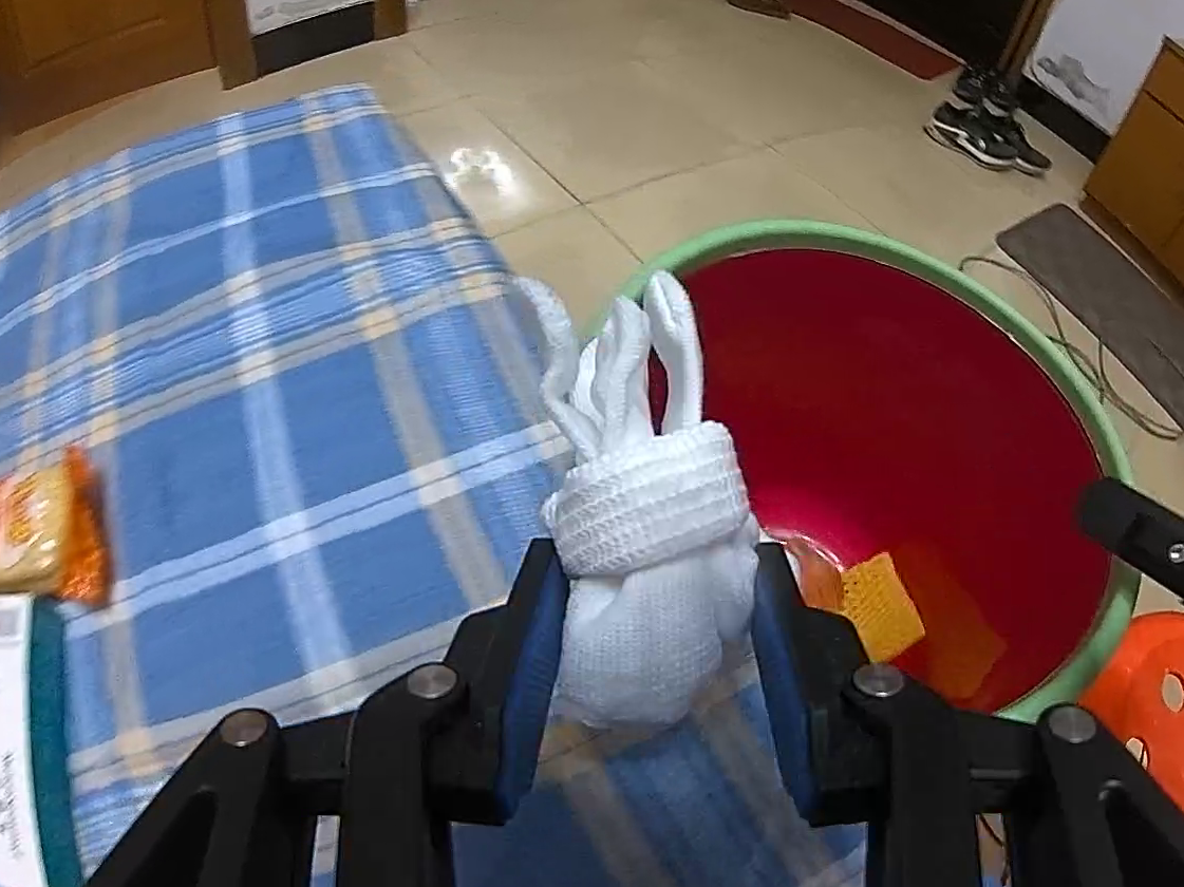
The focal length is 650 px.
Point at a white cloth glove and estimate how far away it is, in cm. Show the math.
Location: (652, 525)
Endpoints: (544, 506), (745, 489)
Size in pixels = sqrt((745 - 544)^2 + (506 - 489)^2) = 202 px
True size: about 3.5 cm
Distance = focal length * true size / size in pixels = 650 * 3.5 / 202 = 11.3 cm
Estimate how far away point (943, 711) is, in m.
0.069
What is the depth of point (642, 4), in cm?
185.4
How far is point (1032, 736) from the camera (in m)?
0.066
